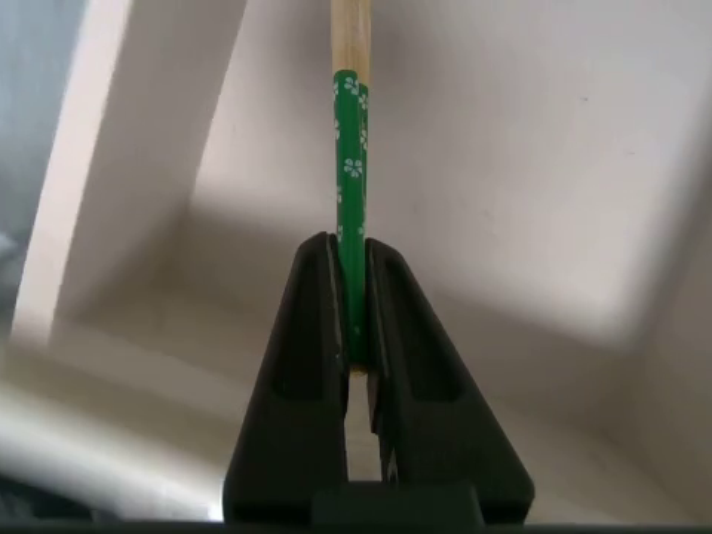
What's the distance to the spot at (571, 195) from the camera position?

0.342 m

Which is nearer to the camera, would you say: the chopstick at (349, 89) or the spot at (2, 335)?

the chopstick at (349, 89)

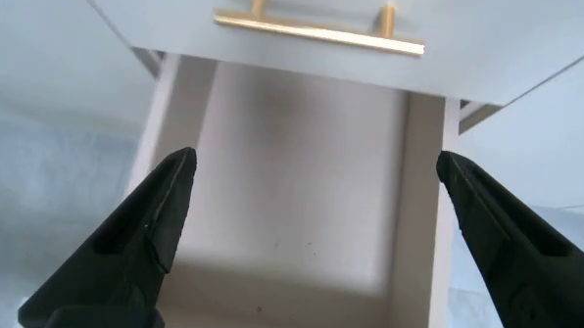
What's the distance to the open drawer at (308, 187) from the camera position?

0.494 m

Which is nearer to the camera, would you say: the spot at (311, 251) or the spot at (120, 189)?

the spot at (311, 251)

